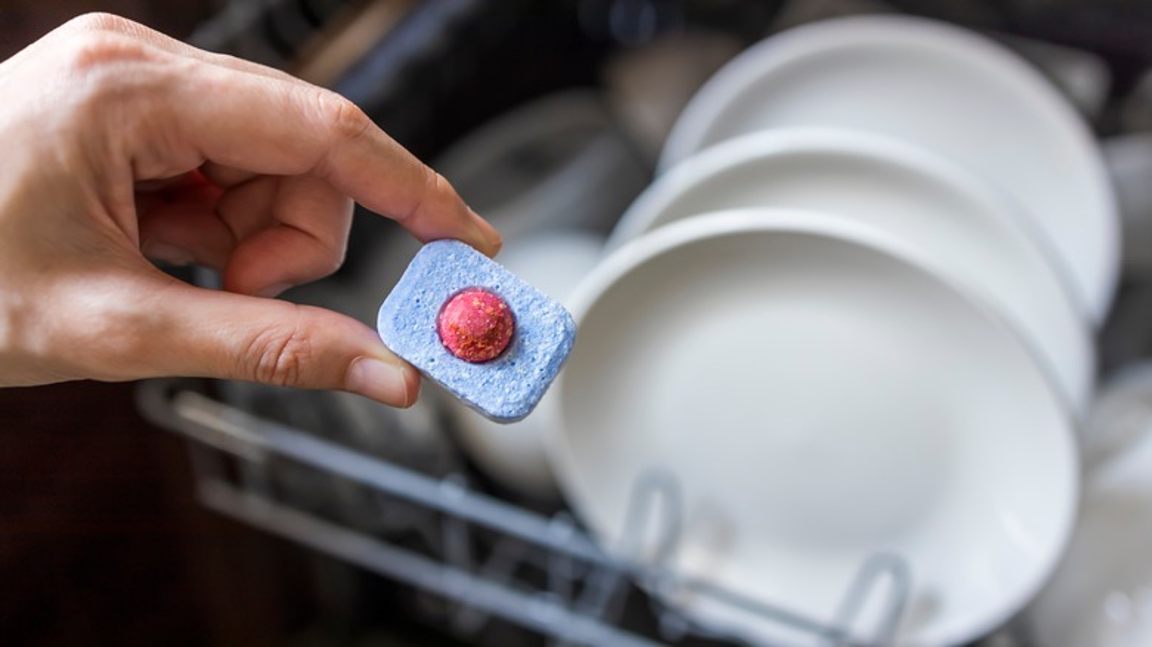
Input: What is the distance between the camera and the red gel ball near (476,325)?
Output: Around 27.9 cm
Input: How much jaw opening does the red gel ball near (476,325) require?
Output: Around 1.5 cm
